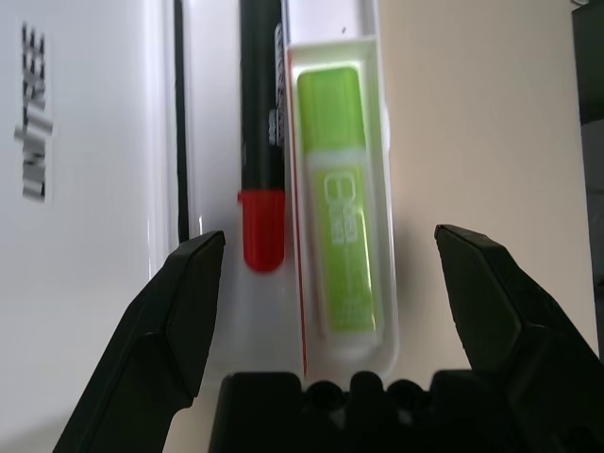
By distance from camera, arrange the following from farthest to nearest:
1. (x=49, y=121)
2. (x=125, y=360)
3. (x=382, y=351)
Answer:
1. (x=382, y=351)
2. (x=49, y=121)
3. (x=125, y=360)

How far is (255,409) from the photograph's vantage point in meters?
0.063

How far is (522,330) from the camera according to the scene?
3.07 inches

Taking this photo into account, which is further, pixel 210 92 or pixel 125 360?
pixel 210 92

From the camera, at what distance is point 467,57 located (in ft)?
0.542

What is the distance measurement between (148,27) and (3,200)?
0.093 m

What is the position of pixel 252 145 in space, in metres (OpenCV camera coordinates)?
(-0.020, -0.033, 0.148)

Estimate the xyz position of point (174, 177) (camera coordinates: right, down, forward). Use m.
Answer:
(-0.056, -0.022, 0.162)

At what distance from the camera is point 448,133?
0.163m

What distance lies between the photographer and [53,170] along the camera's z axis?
4.74 inches

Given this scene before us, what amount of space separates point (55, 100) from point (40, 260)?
0.172 feet

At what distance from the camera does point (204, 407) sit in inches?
6.48

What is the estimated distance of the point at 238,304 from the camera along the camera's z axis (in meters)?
0.162

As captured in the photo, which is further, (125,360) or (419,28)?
(419,28)

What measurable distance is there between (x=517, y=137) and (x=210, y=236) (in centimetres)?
13.7

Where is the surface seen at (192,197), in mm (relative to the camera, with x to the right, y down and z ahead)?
(-49, -13, 164)

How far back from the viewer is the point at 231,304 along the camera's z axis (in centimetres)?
16.3

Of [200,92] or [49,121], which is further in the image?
[200,92]

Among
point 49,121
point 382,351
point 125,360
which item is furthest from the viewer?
point 382,351

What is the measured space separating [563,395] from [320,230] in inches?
3.70

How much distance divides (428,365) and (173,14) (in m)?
0.189

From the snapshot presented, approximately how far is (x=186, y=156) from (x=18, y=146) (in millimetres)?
64

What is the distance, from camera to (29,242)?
0.113 m
